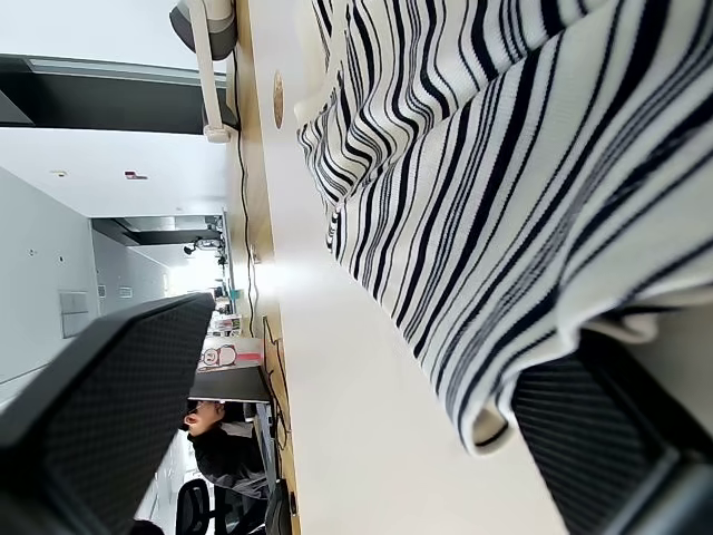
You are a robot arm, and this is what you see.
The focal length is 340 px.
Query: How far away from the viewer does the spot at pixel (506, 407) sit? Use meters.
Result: 0.09
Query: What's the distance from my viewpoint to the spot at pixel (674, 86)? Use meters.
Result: 0.06
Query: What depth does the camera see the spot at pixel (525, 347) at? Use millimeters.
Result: 77
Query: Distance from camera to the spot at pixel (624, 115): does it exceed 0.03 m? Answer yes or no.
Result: yes
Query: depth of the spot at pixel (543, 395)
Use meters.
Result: 0.07
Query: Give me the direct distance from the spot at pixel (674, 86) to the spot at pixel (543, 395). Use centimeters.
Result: 6
